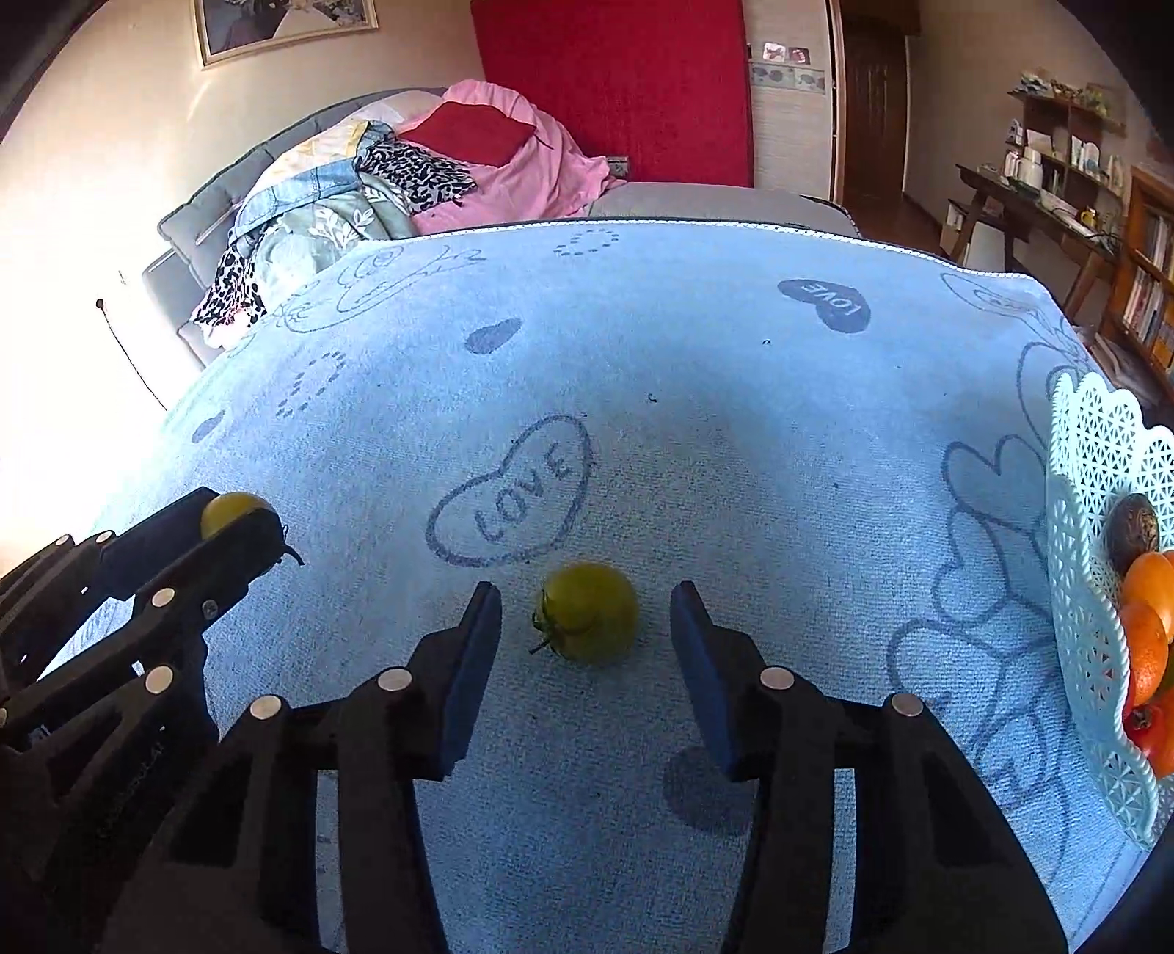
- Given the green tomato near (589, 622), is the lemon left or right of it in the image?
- left
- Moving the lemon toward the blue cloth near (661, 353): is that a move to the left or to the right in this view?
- right
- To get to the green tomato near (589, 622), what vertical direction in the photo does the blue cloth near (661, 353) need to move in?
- down
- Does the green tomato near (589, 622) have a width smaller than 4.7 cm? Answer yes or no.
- yes
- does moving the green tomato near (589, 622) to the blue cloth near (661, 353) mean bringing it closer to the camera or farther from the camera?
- farther
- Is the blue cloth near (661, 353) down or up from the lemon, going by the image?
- up
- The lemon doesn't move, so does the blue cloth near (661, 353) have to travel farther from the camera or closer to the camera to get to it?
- closer
